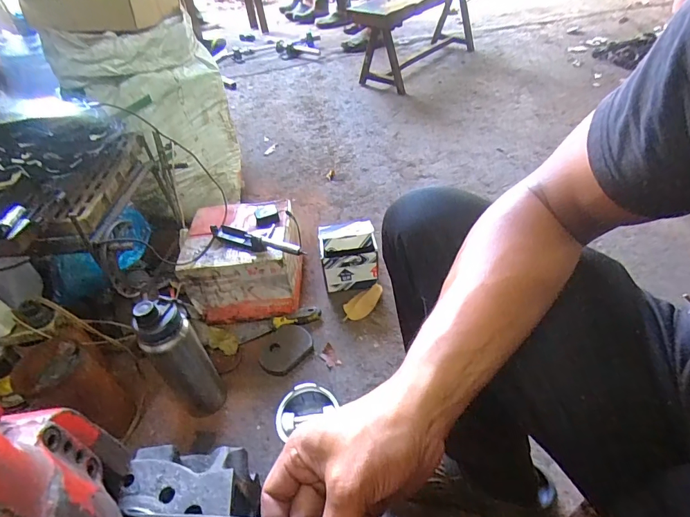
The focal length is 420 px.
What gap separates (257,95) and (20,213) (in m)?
1.44

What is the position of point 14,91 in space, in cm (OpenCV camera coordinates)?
(-109.2, -55.2, 137.4)

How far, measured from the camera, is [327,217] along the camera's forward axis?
1.18 m

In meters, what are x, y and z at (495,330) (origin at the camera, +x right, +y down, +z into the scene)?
(0.112, 0.053, 0.310)

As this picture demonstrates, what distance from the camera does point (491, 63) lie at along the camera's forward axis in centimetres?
181.3

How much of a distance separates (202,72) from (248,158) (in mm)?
405

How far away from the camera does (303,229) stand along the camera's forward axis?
1.14m

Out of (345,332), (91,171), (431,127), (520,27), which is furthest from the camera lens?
(520,27)

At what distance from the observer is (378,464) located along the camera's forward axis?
24.4 cm

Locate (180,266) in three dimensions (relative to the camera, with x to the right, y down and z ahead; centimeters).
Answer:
(-31.9, 1.5, 80.6)

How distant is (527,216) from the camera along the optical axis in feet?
1.15

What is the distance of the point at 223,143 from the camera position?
117.7 centimetres

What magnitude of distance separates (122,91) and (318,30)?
72.27 inches

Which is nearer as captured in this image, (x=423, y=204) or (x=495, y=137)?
(x=423, y=204)

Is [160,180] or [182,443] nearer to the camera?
[182,443]

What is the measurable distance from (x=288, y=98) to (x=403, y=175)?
804 millimetres

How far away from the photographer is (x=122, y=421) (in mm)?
743

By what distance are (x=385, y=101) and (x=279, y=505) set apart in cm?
162.4

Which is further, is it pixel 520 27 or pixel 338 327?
pixel 520 27

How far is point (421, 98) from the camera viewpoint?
1.64m

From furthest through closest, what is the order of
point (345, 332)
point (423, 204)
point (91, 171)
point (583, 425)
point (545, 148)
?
point (545, 148)
point (345, 332)
point (91, 171)
point (583, 425)
point (423, 204)

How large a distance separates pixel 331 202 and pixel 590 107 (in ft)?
3.23

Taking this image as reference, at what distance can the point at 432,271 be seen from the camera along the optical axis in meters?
0.43
